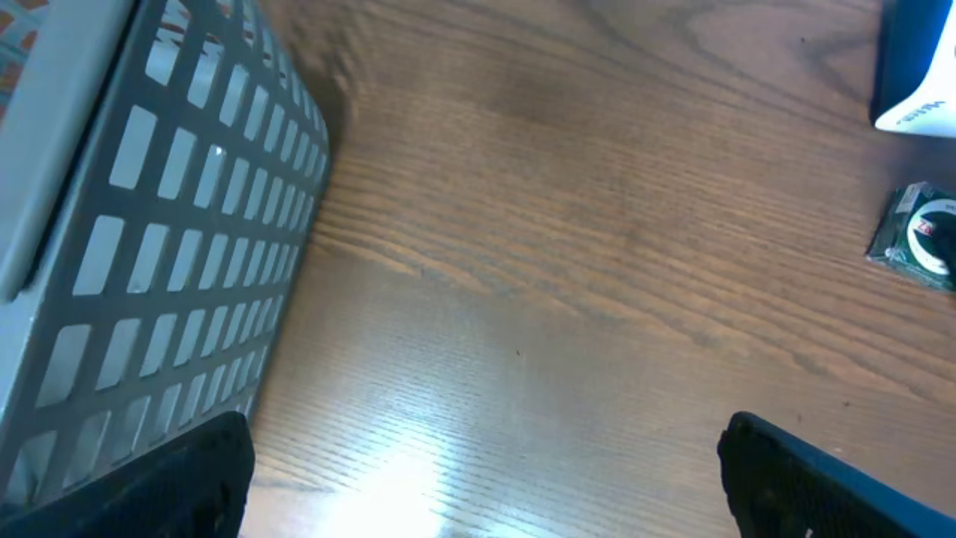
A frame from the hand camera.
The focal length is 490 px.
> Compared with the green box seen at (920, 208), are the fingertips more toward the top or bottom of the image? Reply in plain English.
The fingertips are nearer the bottom of the image than the green box seen at (920, 208).
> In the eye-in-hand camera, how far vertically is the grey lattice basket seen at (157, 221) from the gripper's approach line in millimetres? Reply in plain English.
Estimate: 9 mm up.
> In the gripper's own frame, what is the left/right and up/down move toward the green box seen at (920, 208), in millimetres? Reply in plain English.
Move 332 mm right and 45 mm down.
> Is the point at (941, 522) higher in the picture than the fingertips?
No.
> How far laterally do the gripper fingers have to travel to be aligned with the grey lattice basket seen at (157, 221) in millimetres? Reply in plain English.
120 mm left.
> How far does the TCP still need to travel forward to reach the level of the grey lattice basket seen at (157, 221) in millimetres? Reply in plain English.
It's 99 mm.
